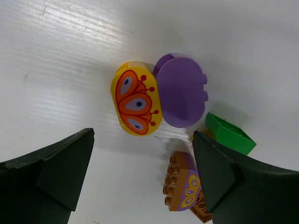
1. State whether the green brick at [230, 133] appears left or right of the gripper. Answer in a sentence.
In this image, the green brick at [230, 133] sits on the gripper's right.
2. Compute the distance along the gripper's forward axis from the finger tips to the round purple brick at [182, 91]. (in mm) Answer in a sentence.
Projected onto the approach axis, the distance from the fingertips to the round purple brick at [182, 91] comes to 30 mm.
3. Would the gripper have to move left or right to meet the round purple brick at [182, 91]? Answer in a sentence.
With the gripper as reference, the round purple brick at [182, 91] sits to the right.
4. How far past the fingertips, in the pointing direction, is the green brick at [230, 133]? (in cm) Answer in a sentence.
For the fingertips to be even with the green brick at [230, 133], the arm must advance 1.6 cm.
